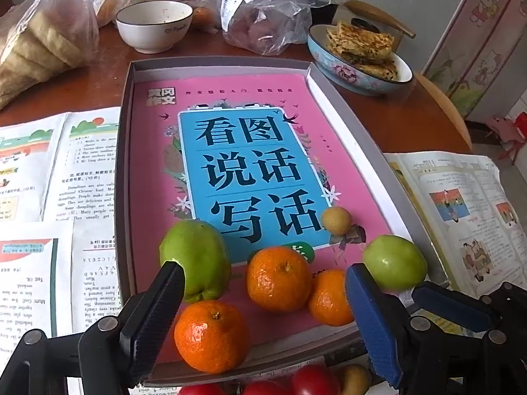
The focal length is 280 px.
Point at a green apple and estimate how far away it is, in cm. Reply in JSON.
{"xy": [193, 244], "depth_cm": 15.3}
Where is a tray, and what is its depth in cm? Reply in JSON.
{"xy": [136, 202], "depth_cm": 20.1}
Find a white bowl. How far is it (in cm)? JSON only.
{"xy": [152, 27], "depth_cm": 29.6}
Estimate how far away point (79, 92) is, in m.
0.28
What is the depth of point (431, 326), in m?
0.07
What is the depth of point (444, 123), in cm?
43.6
